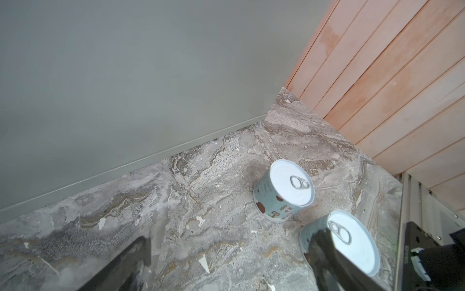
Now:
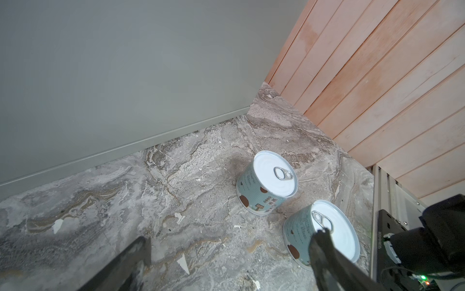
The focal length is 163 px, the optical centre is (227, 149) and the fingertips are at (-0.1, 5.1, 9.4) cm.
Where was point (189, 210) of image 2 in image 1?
[209, 214]
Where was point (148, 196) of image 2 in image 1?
[173, 200]
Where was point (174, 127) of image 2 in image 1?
[195, 136]
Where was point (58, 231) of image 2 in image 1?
[103, 228]
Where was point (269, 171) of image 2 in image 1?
[285, 179]
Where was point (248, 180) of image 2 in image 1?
[264, 188]
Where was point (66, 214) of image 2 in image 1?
[108, 213]
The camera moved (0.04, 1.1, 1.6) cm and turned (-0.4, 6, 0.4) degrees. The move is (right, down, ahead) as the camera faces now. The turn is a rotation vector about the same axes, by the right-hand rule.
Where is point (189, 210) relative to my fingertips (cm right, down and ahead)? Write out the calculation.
Same point in image 1: (209, 214)
Lens distortion: small
With the camera's turn undone = (209, 214) rotated by (0.4, -6, -0.4) degrees = (192, 214)
Parallax in y = 214 - 210 = 4 px, too small to triangulate
Depth by eye: about 22.0 cm
Right of the camera: about -5.1 cm
Down from the camera: about 7.6 cm
Offset = (right, down, depth) - fingertips = (-5.1, 7.6, 22.0) - (-0.1, 5.1, 9.4) = (-5.0, 2.5, 12.6) cm
Between the fingers? no
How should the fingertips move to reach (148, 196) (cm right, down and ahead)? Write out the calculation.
Same point in image 1: (173, 200)
Lens distortion: small
With the camera's turn undone = (173, 200) rotated by (0.4, -6, -0.4) degrees = (154, 201)
Parallax in x = 154 - 148 = 6 px, too small to triangulate
Depth by eye: about 21.2 cm
Right of the camera: about -10.3 cm
Down from the camera: about 5.6 cm
Offset = (right, down, depth) - fingertips = (-10.3, 5.6, 21.2) - (-0.1, 5.1, 9.4) = (-10.2, 0.5, 11.8) cm
Between the fingers? no
